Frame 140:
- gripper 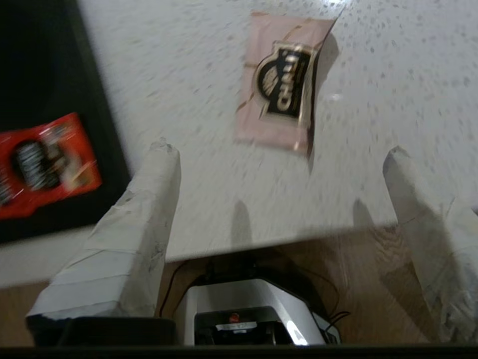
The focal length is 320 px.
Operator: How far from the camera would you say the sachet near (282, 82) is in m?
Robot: 0.218 m.
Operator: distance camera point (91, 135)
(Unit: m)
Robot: 0.272 m.
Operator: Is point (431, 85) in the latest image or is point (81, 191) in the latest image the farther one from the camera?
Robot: Point (81, 191) in the latest image.
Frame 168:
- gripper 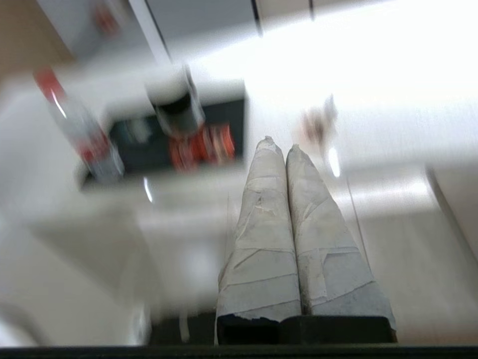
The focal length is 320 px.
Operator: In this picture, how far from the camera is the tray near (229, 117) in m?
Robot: 0.739 m.
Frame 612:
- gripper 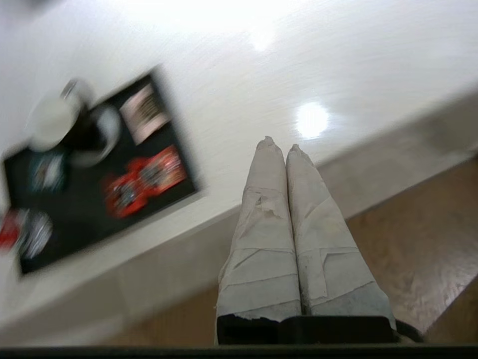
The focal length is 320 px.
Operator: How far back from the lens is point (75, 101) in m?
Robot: 0.487 m.
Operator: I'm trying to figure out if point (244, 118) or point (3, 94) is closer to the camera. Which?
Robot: Point (244, 118).
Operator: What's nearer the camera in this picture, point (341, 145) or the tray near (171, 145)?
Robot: Point (341, 145).
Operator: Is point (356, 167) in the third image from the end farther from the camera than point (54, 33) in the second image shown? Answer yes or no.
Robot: No.
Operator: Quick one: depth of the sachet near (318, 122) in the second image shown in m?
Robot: 0.654 m.
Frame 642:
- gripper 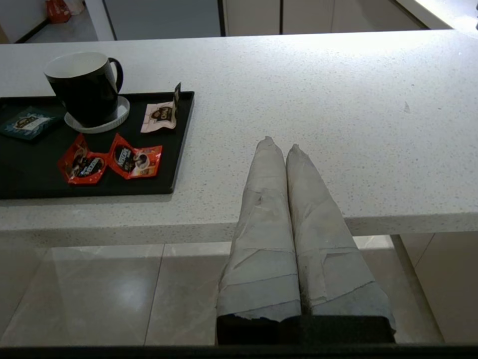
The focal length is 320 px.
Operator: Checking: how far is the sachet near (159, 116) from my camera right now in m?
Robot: 0.537 m.
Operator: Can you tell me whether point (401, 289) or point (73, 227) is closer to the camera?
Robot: Point (73, 227).
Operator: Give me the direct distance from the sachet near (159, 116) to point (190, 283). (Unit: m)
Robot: 0.907 m.
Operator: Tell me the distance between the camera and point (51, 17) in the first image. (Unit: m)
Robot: 0.262 m.
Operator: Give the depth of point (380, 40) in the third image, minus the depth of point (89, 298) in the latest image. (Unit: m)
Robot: -0.804 m.
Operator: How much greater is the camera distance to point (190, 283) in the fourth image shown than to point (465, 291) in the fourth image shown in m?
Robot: 0.388 m.
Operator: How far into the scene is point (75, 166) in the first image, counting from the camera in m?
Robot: 0.276 m.
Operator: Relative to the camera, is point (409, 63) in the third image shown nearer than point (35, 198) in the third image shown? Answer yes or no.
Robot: Yes.
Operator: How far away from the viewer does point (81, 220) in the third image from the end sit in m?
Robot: 0.642 m.
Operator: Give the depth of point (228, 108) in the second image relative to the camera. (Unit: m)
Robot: 0.765 m.
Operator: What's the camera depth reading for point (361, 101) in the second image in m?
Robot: 0.661 m.
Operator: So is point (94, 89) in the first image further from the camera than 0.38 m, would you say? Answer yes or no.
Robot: No.
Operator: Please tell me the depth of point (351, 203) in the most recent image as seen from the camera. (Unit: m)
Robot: 0.383 m.
